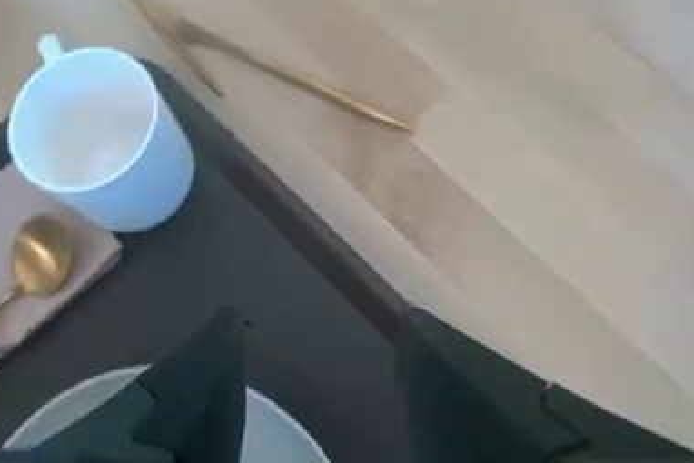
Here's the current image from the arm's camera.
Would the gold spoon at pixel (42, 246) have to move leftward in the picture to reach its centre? No
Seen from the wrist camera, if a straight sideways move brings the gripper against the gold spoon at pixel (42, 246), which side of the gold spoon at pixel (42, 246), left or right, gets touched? Right
